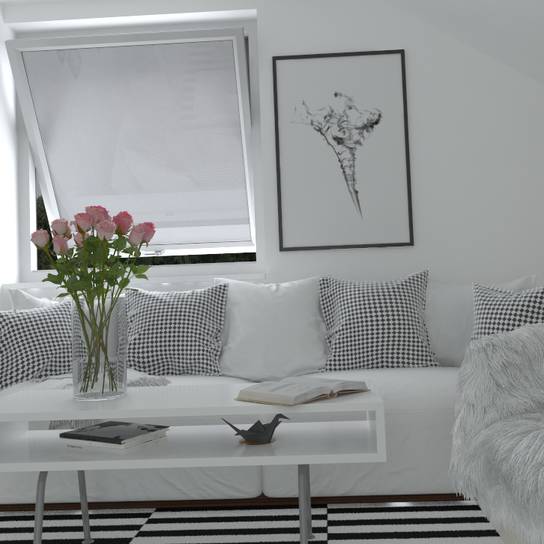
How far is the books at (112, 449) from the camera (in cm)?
202.5
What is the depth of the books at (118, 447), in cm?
202.9
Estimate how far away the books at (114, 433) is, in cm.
203.4
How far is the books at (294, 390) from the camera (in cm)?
195.5
